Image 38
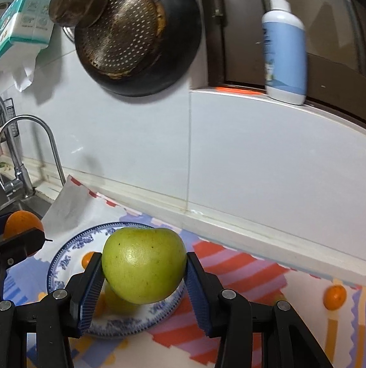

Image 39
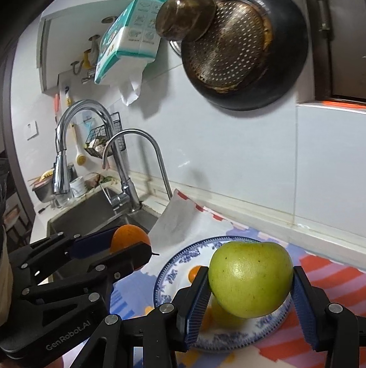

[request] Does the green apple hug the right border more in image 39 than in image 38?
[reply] Yes.
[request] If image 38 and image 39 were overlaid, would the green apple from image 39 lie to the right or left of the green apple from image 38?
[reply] Right.
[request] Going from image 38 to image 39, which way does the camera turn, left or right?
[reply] Left.
